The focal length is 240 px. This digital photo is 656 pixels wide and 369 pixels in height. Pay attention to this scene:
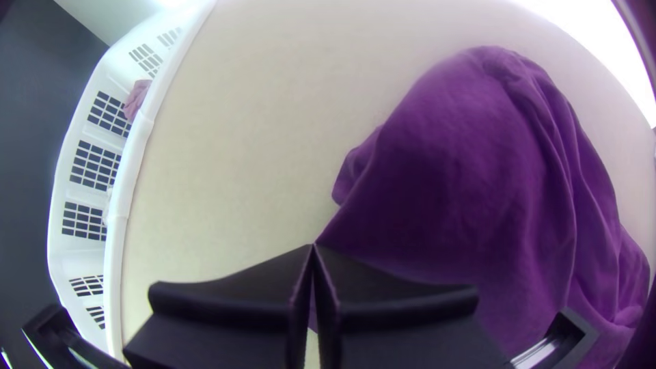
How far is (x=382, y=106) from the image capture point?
0.151 meters

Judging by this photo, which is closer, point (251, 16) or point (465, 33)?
point (465, 33)

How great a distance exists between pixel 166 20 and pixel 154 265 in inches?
15.54

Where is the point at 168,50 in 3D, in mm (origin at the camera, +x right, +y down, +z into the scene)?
(-290, -280, 352)

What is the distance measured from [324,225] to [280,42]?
0.541 ft

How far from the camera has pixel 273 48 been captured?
18.4 centimetres

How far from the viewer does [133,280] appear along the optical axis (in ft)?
0.549

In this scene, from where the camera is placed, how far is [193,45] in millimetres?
216

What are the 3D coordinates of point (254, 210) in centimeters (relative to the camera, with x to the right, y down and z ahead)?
(-3.8, 1.5, 15.4)

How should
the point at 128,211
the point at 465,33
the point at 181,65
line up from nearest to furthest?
the point at 465,33
the point at 128,211
the point at 181,65

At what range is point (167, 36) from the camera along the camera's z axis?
31.1cm

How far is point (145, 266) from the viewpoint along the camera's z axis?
6.57 inches

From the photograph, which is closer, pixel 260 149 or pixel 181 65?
pixel 260 149

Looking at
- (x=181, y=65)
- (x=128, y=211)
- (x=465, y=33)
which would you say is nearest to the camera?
(x=465, y=33)

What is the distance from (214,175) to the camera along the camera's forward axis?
6.59 inches

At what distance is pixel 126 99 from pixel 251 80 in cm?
51.7

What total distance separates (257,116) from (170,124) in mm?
98

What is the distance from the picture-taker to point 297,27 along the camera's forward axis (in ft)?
0.606

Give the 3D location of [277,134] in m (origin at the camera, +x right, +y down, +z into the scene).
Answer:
(-0.024, -0.039, 0.163)

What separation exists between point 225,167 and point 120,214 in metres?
0.130

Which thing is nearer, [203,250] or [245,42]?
[203,250]

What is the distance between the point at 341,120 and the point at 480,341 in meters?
0.147

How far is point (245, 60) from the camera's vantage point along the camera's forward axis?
18.8 centimetres
